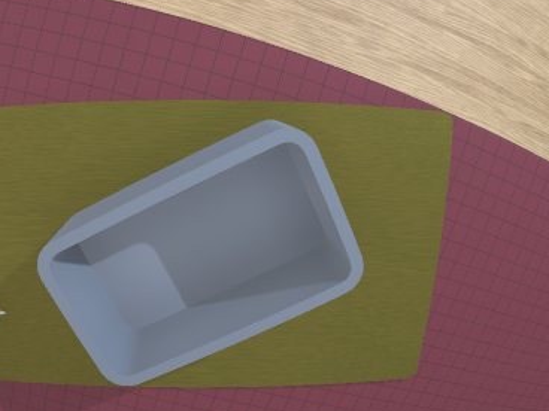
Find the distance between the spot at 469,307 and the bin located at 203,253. 8.5 inches.
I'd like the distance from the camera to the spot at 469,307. 14.6 inches.
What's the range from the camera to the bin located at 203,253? 12.7 inches.
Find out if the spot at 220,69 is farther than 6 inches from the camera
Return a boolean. True
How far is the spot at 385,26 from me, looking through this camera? 45.0 inches.
